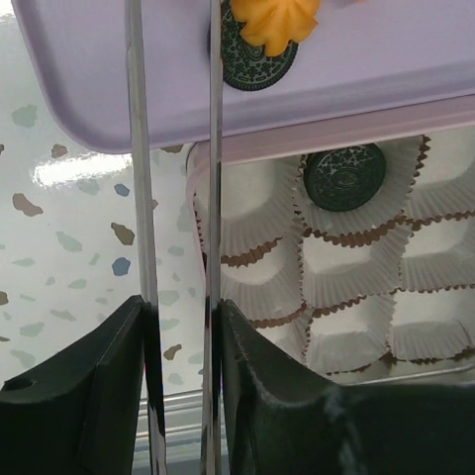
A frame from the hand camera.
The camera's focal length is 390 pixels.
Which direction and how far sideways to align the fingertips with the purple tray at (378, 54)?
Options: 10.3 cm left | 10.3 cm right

10.3 cm right

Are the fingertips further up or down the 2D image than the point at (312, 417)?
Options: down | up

up

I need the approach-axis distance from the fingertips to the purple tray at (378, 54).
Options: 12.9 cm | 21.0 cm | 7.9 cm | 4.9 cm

12.9 cm

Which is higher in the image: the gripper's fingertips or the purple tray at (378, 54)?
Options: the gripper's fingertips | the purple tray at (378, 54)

the purple tray at (378, 54)

